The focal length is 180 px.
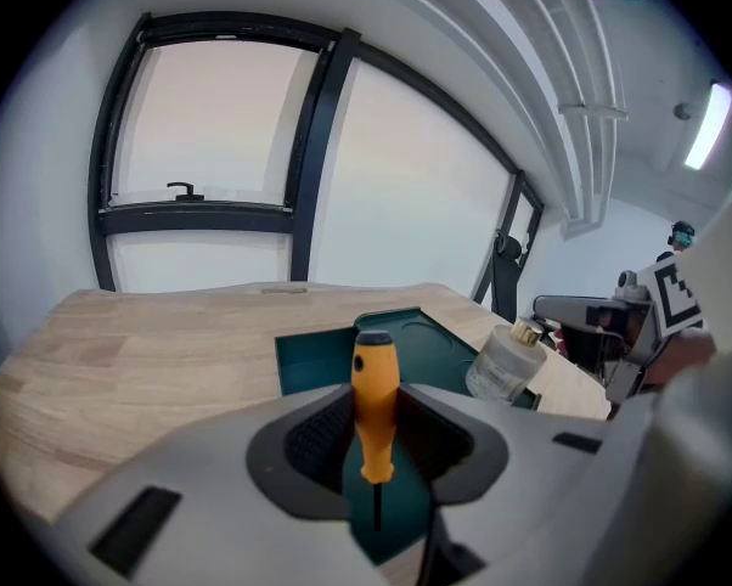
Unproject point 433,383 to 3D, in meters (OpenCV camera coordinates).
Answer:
(0.069, 0.093, 0.170)

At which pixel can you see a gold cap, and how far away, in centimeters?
(527,332), 13.3 centimeters

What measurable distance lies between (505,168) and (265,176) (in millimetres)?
1720

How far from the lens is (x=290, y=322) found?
328 millimetres

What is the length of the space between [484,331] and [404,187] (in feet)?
2.529

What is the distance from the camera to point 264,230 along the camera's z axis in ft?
2.039

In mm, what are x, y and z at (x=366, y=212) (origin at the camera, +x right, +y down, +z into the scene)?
(2, -383, 830)

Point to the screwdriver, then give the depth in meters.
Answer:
(373, 394), 0.098 meters

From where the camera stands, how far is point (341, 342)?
25.5 centimetres

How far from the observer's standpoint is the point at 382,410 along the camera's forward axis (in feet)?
0.322

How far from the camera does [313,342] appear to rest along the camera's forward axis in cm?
23.3

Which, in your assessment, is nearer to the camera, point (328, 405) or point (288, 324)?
point (328, 405)

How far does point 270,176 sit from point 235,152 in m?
0.161

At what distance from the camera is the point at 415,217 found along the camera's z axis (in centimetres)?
96.2

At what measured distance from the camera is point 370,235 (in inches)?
35.10

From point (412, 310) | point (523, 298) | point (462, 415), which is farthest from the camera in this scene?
point (523, 298)

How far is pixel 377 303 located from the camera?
1.602 ft

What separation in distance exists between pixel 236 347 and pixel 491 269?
3.436 ft

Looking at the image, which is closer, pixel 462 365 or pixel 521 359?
pixel 521 359
